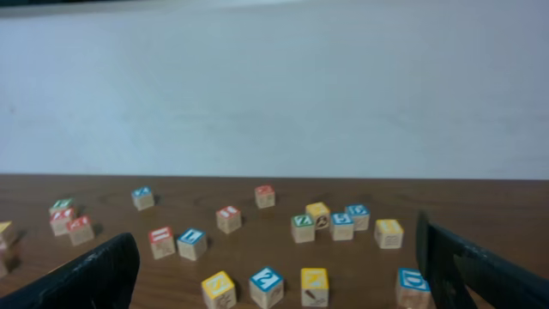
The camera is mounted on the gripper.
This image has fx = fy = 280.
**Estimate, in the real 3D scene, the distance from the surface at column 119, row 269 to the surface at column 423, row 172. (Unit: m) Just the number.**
0.64

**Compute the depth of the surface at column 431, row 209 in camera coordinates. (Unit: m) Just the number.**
0.51

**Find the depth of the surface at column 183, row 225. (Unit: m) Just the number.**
0.49

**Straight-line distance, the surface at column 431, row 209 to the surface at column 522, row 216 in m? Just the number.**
0.15

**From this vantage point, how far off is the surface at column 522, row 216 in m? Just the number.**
0.48

